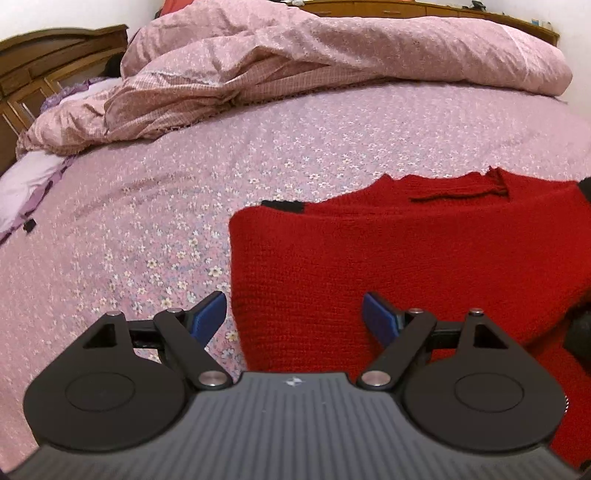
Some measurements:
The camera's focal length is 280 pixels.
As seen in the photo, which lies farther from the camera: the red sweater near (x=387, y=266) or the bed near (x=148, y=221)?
The bed.

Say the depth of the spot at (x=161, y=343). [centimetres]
8.4 cm.

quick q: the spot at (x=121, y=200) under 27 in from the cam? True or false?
True.

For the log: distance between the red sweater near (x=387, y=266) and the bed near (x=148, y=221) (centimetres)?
26.5 cm.

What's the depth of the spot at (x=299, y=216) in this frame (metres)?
0.193 m.

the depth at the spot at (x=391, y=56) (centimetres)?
48.9 cm.

